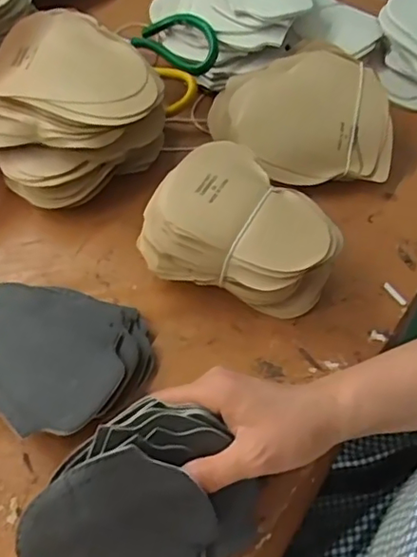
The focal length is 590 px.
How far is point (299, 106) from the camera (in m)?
0.541
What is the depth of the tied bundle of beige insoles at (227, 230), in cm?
48.5
